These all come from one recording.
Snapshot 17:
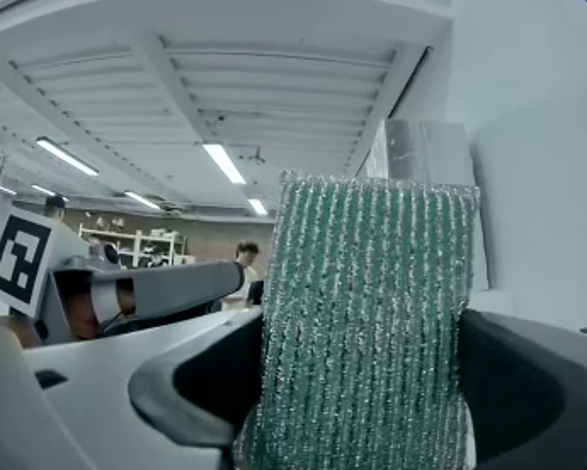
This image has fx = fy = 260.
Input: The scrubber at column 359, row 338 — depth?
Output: 79 mm
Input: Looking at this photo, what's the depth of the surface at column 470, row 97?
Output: 832 mm
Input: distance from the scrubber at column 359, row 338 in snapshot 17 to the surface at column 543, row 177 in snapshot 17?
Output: 836 mm
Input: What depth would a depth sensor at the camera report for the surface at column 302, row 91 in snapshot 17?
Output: 2012 mm
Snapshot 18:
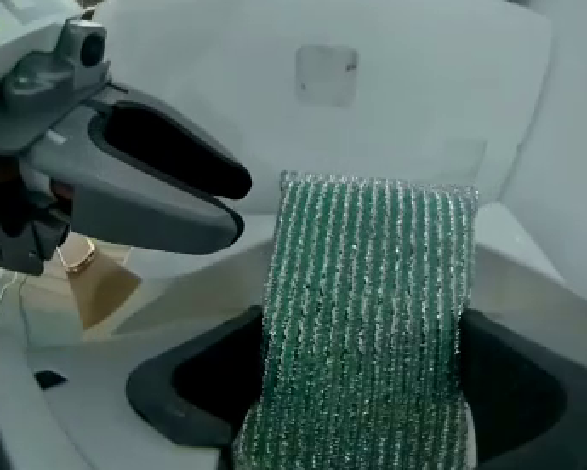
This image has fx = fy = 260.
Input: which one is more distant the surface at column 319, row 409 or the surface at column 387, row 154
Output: The surface at column 387, row 154
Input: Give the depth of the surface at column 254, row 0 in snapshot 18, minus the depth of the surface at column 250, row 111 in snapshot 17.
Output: -2218 mm
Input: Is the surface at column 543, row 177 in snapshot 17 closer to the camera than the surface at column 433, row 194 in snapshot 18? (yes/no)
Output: No
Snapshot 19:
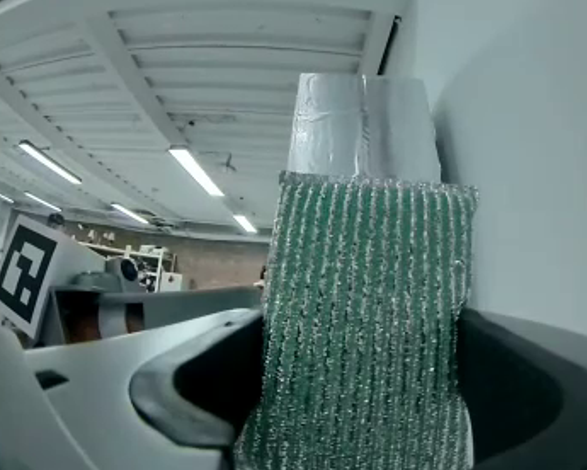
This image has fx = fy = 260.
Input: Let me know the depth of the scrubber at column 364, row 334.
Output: 101 mm
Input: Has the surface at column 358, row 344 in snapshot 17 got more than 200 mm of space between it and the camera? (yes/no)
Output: No
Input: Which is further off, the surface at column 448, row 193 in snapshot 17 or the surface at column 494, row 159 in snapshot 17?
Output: The surface at column 494, row 159 in snapshot 17
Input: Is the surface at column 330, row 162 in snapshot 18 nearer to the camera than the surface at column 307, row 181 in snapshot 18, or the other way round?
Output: The surface at column 307, row 181 in snapshot 18
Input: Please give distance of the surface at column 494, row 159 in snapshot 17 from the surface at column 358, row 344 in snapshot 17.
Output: 1008 mm
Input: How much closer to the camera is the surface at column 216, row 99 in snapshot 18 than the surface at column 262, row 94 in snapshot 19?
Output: 1680 mm
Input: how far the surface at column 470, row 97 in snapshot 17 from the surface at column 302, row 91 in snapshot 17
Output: 1527 mm
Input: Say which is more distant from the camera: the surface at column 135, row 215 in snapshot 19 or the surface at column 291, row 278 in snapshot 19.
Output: The surface at column 135, row 215 in snapshot 19
